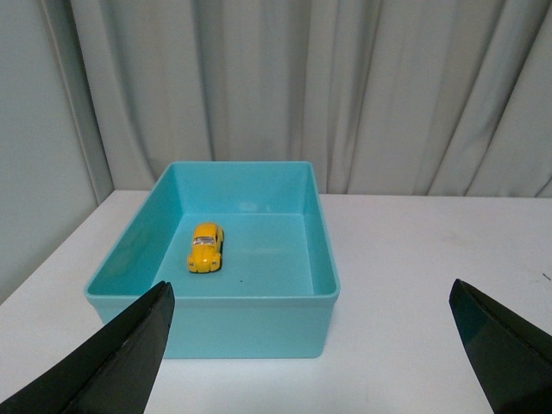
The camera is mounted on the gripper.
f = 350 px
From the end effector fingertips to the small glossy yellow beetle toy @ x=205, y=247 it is 38.9 centimetres.
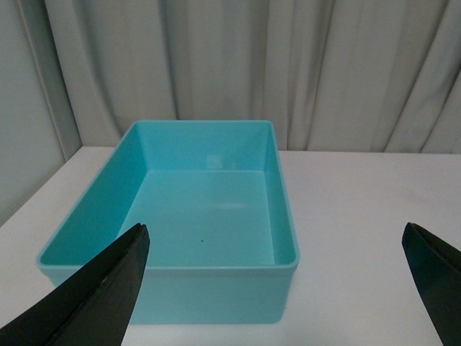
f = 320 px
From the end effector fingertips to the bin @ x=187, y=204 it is 41.5 centimetres.
